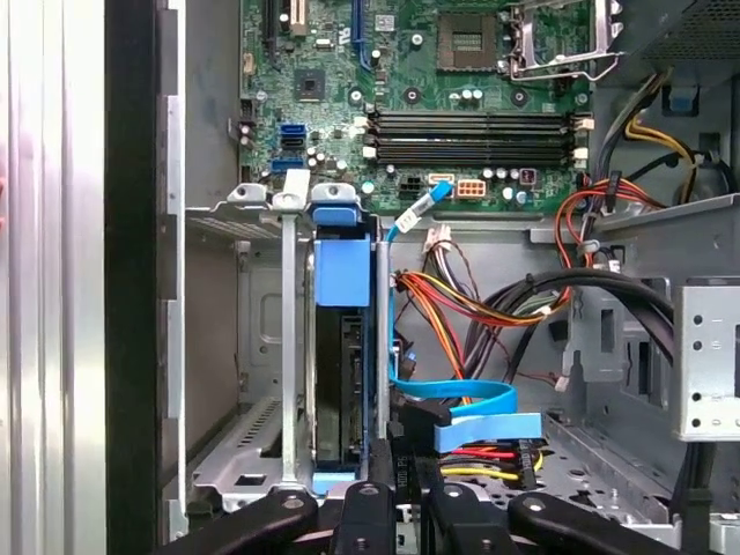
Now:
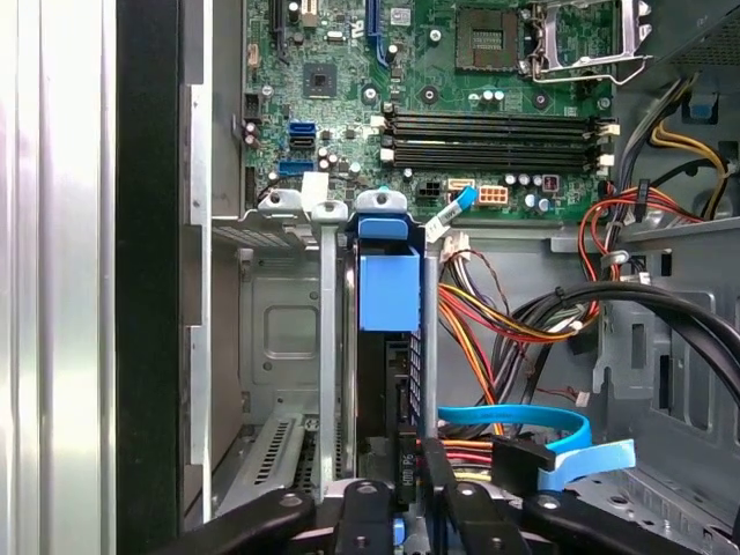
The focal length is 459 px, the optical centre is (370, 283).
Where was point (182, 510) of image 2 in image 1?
[160, 456]
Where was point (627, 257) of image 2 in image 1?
[598, 246]
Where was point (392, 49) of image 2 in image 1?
[375, 54]
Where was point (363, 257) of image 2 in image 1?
[318, 241]
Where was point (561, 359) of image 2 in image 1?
[542, 345]
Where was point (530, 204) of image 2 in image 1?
[507, 196]
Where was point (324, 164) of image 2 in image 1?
[312, 162]
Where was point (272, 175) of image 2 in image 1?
[264, 173]
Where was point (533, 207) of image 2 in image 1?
[511, 200]
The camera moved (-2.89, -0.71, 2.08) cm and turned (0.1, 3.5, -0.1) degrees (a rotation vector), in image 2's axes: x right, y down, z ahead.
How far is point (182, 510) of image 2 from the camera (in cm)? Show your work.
Same point in image 1: (160, 456)
Lens distortion: small
With the camera's turn undone = (160, 456) rotated by (-0.1, -3.5, 0.1) degrees = (125, 462)
Disparity in x = 125 - 182 = -57 px
Pixels from centre = 125 - 370 = -245 px
Depth = (focal length * move right - pixels from centre * move ahead) / disparity = (459 * (-2.89) - (-245) * 2.08) / (-57) = (-1326.51 - (-509.6)) / (-57) = -816.91 / (-57) = 14.3 cm
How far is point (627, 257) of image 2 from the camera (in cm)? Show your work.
Same point in image 1: (598, 246)
Lens distortion: small
With the camera's turn undone = (598, 246) rotated by (-0.1, -3.5, 0.1) degrees = (564, 248)
Disparity in x = 564 - 627 = -63 px
Pixels from centre = 564 - 370 = 194 px
Depth = (focal length * move right - pixels from centre * move ahead) / disparity = (459 * (-2.89) - 194 * 2.08) / (-63) = (-1326.51 - 403.52) / (-63) = -1730.03 / (-63) = 27.5 cm
